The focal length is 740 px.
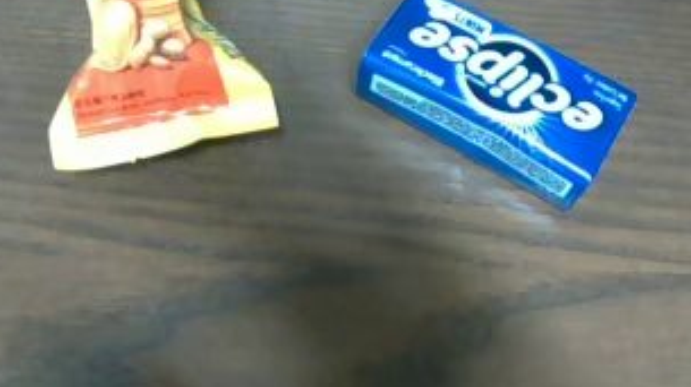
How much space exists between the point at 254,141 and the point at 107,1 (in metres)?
0.059

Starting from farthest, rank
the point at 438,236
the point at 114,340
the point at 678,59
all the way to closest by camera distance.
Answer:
the point at 678,59 → the point at 438,236 → the point at 114,340

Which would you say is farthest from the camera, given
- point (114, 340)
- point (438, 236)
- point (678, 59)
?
point (678, 59)

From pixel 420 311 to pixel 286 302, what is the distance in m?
0.038

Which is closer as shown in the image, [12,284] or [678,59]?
[12,284]

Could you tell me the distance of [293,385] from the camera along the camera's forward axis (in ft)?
0.647

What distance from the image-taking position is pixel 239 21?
25.5 cm

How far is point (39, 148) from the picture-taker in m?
0.226

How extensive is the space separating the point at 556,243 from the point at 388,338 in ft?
0.198

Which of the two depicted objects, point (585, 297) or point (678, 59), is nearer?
point (585, 297)

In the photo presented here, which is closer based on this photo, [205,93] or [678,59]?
[205,93]

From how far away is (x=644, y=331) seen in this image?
0.213 m

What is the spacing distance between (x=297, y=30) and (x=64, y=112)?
8.3cm

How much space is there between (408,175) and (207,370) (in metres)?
0.086

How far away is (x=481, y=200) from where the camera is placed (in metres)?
0.229

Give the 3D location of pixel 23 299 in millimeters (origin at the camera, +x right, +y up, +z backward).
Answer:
(-91, -30, -203)

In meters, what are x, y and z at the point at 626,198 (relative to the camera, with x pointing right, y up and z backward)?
(0.087, -0.002, -0.234)

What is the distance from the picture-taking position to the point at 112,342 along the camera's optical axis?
19.9 centimetres

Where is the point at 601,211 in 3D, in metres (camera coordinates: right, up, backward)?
(0.079, -0.006, -0.231)

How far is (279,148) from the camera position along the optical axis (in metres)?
0.232

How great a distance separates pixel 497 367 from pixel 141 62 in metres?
0.133

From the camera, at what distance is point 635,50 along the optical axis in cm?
26.2

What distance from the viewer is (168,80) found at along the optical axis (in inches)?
8.37
